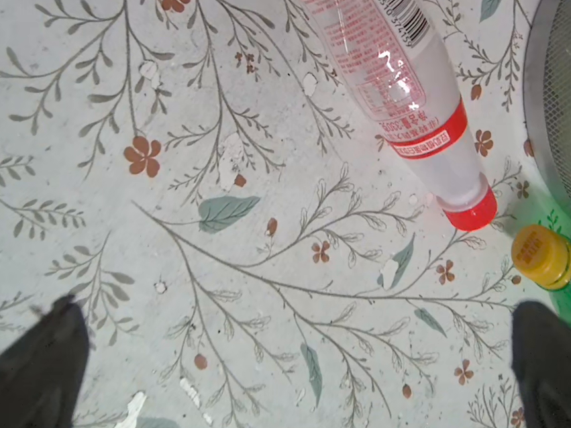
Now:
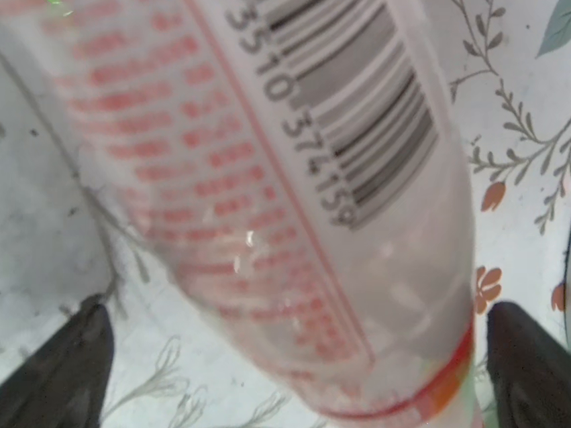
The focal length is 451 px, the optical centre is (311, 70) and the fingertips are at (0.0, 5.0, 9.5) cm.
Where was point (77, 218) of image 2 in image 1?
[305, 108]
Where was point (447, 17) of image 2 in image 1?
[433, 10]
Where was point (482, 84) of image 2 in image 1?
[456, 38]
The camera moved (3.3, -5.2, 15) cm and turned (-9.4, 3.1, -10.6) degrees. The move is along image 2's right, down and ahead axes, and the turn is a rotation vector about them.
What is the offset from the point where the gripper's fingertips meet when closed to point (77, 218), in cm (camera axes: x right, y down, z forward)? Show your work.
Match in image 1: (305, 108)
Lens distortion: small
Corrected for the turn = (305, 108) rotated by (9.4, -3.1, 10.6) degrees = (281, 30)
Shift in x = 281 - 77 = 204 px
Pixels from centre = 281 - 311 = -30 px
Depth = (focal length * move right - pixels from centre * move ahead) / shift = (451 * 3.3 - (-30) * 15) / 204 = (1488.3 - (-450)) / 204 = 1938.3 / 204 = 9.5 cm
Right of the camera ~ -4.9 cm
Down from the camera ~ 2.9 cm
From the fingertips = (right, down, depth) - fingertips = (-4.9, 2.9, 9.5) - (0.0, 5.0, 9.5) = (-4.9, -2.1, 0.0) cm
Between the fingers? no
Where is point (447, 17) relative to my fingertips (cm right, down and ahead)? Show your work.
Match in image 1: (433, 10)
Lens distortion: small, but non-square pixels can throw off triangulation
Estimated depth ~ 11.8 cm
Right of the camera = (x - centre x) * depth / focal length = (447 - 311) * 11.8 / 451 = 3.6 cm
Down from the camera = (y - centre y) * depth / focal length = (17 - 70) * 11.8 / 451 = -1.4 cm
From the fingertips = (right, down, depth) - fingertips = (3.6, -1.4, 11.8) - (0.0, 5.0, 9.5) = (3.6, -6.4, 2.3) cm
Between the fingers? no
